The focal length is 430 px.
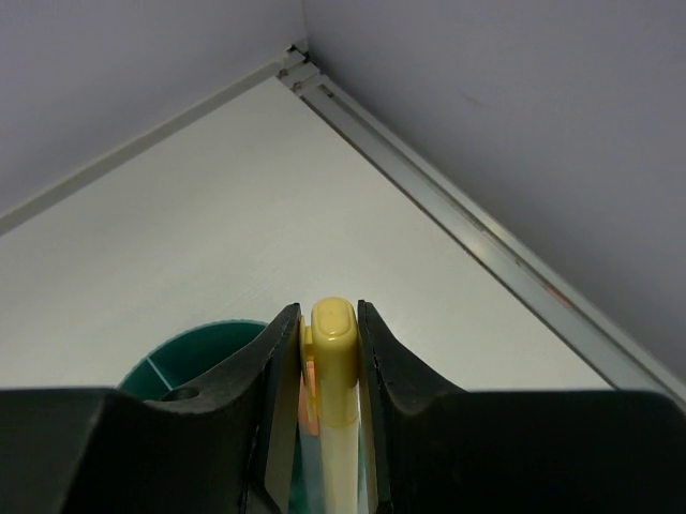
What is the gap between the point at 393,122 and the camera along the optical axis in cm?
47.2

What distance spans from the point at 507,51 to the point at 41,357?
442 mm

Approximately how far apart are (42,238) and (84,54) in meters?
0.180

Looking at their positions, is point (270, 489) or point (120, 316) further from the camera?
point (120, 316)

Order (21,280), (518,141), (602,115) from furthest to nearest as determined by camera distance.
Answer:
(21,280), (518,141), (602,115)

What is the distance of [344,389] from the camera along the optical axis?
13.8cm

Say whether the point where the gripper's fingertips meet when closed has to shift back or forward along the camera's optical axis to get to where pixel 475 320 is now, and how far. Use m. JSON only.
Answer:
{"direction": "forward", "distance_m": 0.196}

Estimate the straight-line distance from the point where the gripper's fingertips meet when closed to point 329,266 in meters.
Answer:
0.228

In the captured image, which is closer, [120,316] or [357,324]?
[357,324]

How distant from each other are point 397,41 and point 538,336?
293mm

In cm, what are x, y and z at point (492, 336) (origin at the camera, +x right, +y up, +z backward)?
(11.8, -6.1, -33.8)

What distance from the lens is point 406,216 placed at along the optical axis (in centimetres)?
39.6

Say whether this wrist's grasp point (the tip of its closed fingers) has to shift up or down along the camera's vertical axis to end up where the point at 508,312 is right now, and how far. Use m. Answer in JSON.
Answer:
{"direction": "down", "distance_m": 0.024}

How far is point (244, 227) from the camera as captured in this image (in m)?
0.402

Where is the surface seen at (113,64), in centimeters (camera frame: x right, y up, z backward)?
(-22.7, 19.2, -41.1)

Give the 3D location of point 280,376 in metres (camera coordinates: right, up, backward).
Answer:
(-0.015, -0.027, -0.098)

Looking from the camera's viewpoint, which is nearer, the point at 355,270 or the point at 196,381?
the point at 196,381

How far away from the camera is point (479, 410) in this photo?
0.109 feet

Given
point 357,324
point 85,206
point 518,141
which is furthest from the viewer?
point 85,206

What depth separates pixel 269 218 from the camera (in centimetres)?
40.4

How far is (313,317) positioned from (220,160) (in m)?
0.356

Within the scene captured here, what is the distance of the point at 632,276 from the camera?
0.331 metres

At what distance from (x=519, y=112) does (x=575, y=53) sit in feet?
0.221

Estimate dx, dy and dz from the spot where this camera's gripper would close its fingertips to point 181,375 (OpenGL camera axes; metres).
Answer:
(-0.097, -0.053, -0.115)

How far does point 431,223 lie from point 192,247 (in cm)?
22.3

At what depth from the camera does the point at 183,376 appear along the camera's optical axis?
265 millimetres

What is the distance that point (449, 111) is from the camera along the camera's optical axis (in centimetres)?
39.3
